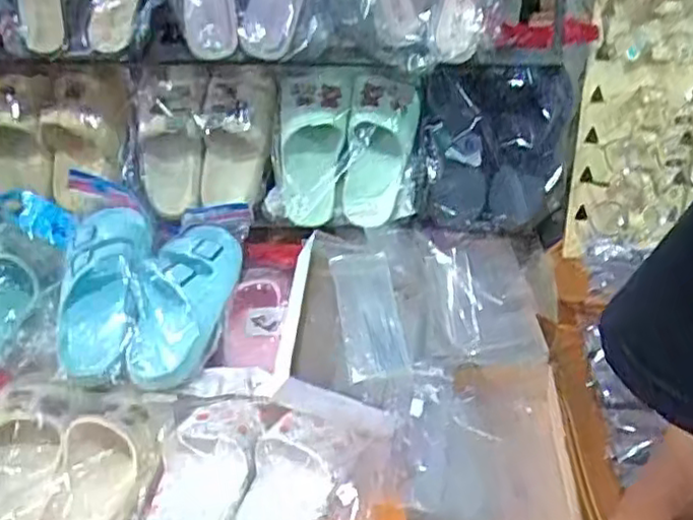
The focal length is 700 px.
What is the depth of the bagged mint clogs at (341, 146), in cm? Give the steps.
Edges: (341, 66), (341, 222)
Physical span ≈ 21.2 cm
Apparent span = 222 − 66 = 156 px
Depth = focal length × physical span ÷ apparent span = 700 × 21.2 ÷ 156 = 95.1 cm
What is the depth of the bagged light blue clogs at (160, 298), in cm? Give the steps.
Edges: (62, 282), (238, 280)
Physical span ≈ 22.3 cm
Apparent span = √((238 − 62)² + (282 − 280)²) = 176 px
Depth = focal length × physical span ÷ apparent span = 700 × 22.3 ÷ 176 = 88.7 cm
